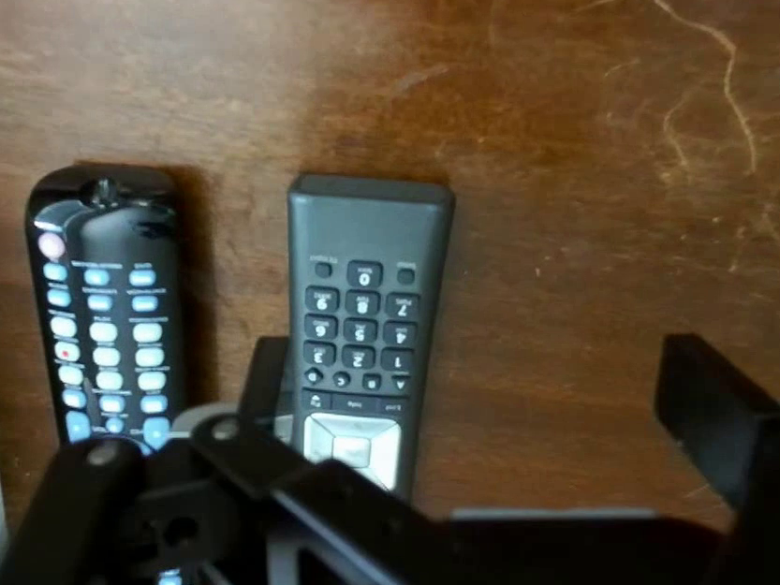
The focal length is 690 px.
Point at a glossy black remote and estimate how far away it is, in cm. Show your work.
Pixel: (101, 222)
Edges: (38, 313), (179, 306)
Size in the image = √((179 - 38)² + (313 - 306)²) = 141 px
True size ≈ 4.7 cm
Distance from the camera = focal length × true size / size in the image = 690 × 4.7 / 141 = 23.0 cm
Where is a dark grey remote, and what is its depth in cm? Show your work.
Pixel: (367, 222)
Edges: (290, 321), (430, 342)
Size in the image = √((430 - 290)² + (342 - 321)²) = 142 px
True size ≈ 4.6 cm
Distance from the camera = focal length × true size / size in the image = 690 × 4.6 / 142 = 22.4 cm
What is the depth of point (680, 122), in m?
0.21
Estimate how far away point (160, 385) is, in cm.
23.7
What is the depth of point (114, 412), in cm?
24.0
